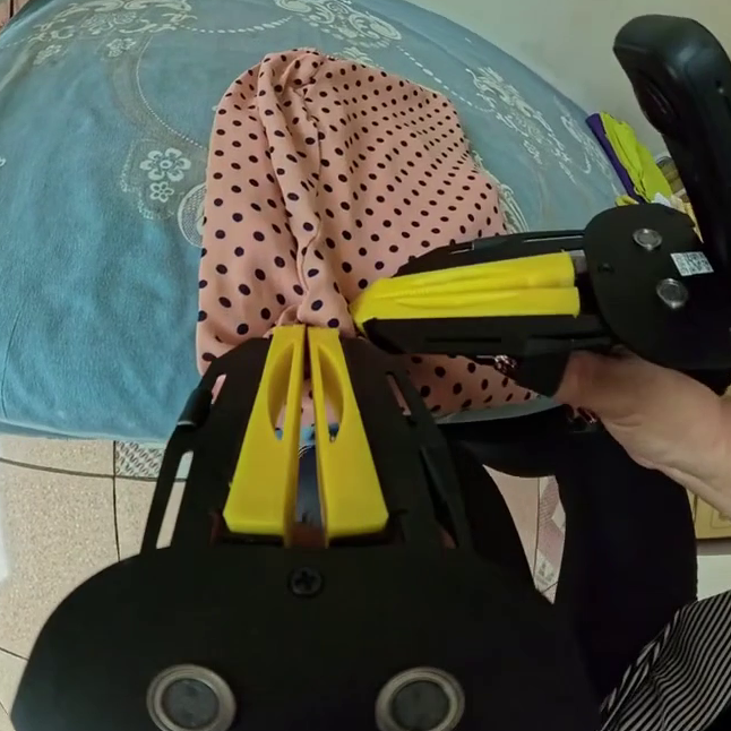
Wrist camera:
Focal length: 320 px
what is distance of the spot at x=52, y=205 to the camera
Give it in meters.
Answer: The spot at x=52, y=205 sits about 0.113 meters away.
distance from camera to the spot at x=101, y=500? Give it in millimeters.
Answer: 408 millimeters from the camera.
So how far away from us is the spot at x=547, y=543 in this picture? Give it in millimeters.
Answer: Its depth is about 860 millimeters.
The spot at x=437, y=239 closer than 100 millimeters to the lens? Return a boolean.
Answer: false
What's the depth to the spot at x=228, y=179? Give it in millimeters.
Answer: Maybe 145 millimeters.
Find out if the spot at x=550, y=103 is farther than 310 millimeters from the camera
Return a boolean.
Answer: true
